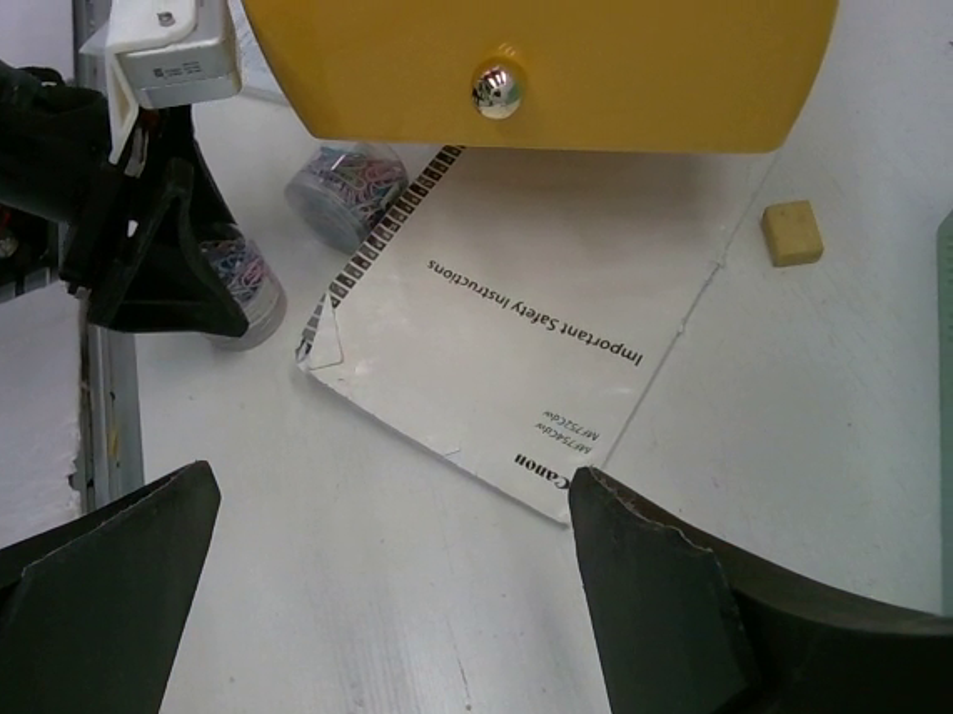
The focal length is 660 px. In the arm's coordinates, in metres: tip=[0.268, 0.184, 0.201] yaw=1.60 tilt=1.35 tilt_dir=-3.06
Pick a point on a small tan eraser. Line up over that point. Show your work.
Small tan eraser: at (791, 232)
Spot straight below the gripper: (490, 613)
Error right in the image ≈ 0.167 m
Error up in the image ≈ 0.183 m
Image right, in the arm's axes = (cos(yaw), sin(yaw)) = (cos(1.60), sin(1.60)) = (-0.029, 1.000)
Image up, in the arm's axes = (-sin(yaw), cos(yaw)) = (-1.000, -0.029)
Move = error right × image right + error up × image up = 0.167 × (-0.029, 1.000) + 0.183 × (-1.000, -0.029) = (-0.188, 0.162) m
New position = tip + move = (0.268, 0.184) + (-0.188, 0.162) = (0.080, 0.346) m
Length of the move = √((-0.188)² + 0.162²) = 0.248 m
Lined up to begin with (within 0.02 m)? 0.248 ≥ 0.02, so no
